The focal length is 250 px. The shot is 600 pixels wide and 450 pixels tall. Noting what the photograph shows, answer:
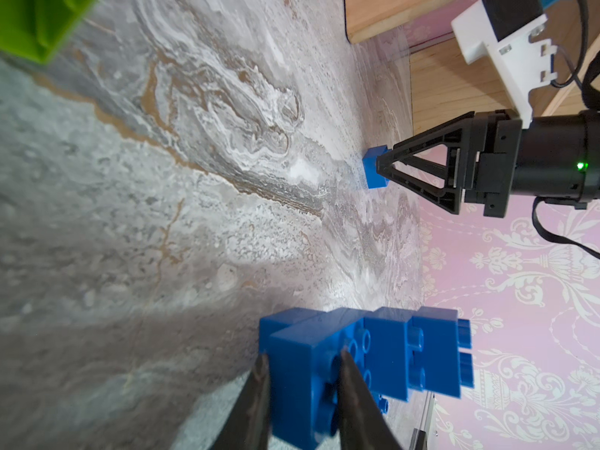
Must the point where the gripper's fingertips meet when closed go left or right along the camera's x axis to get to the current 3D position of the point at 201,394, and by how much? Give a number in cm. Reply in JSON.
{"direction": "left", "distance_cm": 3.7}

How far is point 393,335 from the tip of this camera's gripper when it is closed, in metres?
0.04

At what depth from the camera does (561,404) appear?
0.51 meters

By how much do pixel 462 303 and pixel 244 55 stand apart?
0.68 metres

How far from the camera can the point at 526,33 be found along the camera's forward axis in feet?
0.54

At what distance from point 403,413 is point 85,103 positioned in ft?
1.45

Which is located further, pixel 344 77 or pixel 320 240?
pixel 344 77

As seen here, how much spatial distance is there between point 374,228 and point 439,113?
1.305 feet

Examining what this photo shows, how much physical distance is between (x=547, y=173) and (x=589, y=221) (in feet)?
1.63

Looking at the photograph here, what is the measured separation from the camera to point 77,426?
64 mm

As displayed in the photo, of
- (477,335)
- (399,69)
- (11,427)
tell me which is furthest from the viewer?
(477,335)

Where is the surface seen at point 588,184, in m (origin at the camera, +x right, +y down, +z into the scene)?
(0.194, -0.025, 0.165)

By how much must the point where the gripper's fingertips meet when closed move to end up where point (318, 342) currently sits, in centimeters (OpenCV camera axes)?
(0.4, -1.1, -0.9)

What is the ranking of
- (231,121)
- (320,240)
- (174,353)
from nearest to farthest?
(174,353) < (231,121) < (320,240)

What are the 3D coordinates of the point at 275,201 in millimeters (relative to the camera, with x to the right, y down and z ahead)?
(-12, -11, 132)

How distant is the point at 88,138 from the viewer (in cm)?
6.7

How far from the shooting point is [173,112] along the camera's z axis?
0.09 m

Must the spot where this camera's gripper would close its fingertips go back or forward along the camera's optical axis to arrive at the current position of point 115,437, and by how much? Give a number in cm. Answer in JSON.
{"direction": "back", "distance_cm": 2.6}

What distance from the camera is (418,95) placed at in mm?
549

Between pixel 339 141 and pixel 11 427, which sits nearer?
pixel 11 427

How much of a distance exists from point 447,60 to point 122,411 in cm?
68.2

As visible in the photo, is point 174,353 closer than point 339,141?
Yes

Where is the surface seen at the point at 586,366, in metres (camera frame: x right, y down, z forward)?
(0.561, 0.259, 0.487)

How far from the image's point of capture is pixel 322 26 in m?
0.19

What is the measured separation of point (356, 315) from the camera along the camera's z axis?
125mm

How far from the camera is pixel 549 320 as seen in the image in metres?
0.51
